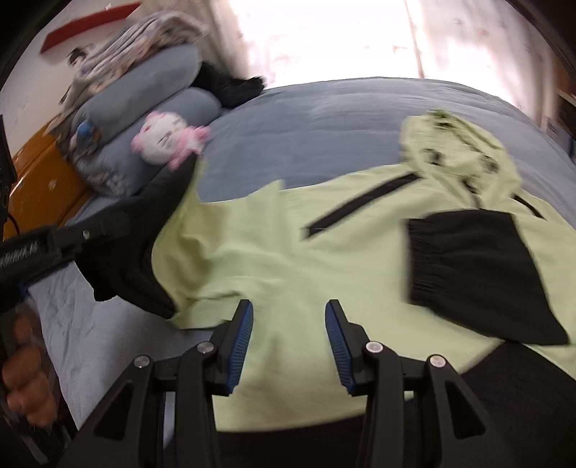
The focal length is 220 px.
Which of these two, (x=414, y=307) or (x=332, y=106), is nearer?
(x=414, y=307)

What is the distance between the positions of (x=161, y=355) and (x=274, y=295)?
16.1 cm

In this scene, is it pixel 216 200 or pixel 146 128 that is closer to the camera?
pixel 216 200

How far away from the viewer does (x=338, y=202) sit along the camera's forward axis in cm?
29.8

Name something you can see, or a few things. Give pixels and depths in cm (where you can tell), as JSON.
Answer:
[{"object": "light green jacket", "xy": [288, 259], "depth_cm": 24.3}, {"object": "orange wooden headboard", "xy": [40, 180]}, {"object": "hood", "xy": [457, 151], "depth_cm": 30.5}, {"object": "bright curtained window", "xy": [342, 36]}, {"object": "grey-blue bed", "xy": [324, 119], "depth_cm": 51.6}]

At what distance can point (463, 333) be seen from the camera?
14.7cm

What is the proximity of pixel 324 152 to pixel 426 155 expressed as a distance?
7.91 inches

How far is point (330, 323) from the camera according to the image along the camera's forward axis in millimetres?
109

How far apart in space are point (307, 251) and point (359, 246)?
0.06 m

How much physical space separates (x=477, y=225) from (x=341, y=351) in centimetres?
26.9

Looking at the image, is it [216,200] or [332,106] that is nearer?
[216,200]

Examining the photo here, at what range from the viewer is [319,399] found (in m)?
0.15

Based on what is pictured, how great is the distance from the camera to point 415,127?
1.162 ft

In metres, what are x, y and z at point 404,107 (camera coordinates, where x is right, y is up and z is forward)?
(0.330, 0.402, 0.473)

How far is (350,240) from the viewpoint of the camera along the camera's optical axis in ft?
0.81

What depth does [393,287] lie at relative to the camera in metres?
0.20

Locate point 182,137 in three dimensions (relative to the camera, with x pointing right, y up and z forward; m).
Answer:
(-0.313, 0.325, 0.536)

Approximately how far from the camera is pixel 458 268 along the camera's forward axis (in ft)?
0.61
